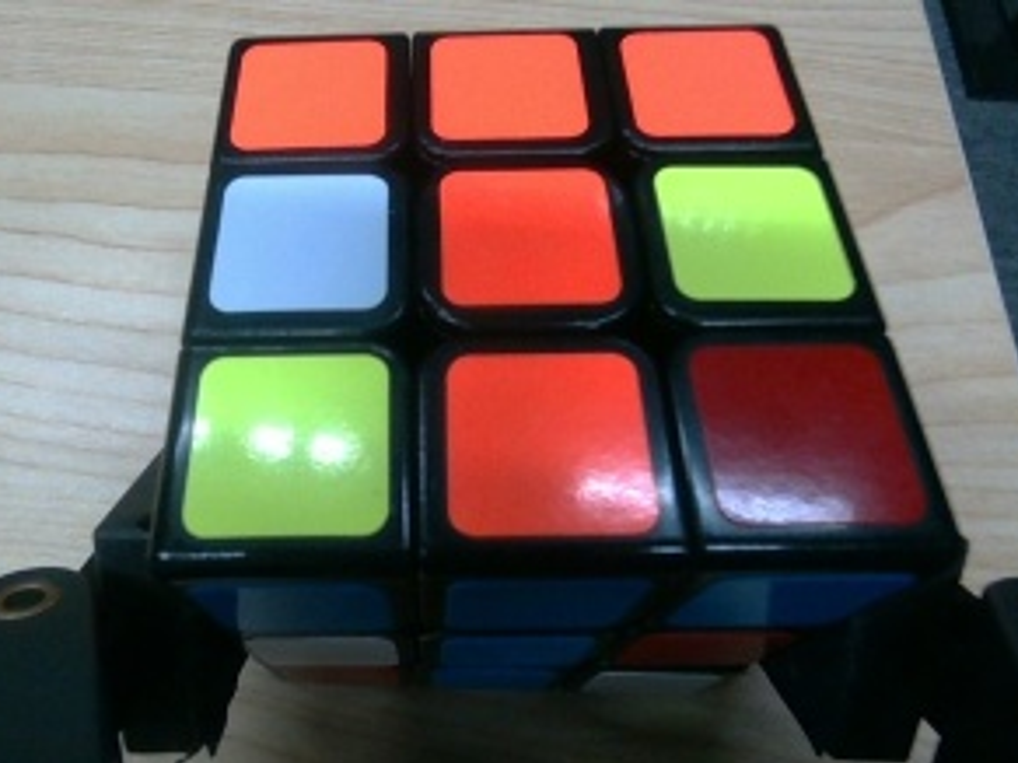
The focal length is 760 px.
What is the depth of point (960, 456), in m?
0.12
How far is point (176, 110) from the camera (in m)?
0.15
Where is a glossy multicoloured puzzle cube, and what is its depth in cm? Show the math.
Position in the image: (550, 463)
Opposite edges: (180, 367), (890, 353)
Apparent size = √((890 - 180)² + (367 - 353)²) = 710 px
Actual size ≈ 5.1 cm
Distance = focal length · actual size / apparent size = 760 · 5.1 / 710 = 5.5 cm
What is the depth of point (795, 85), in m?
0.07
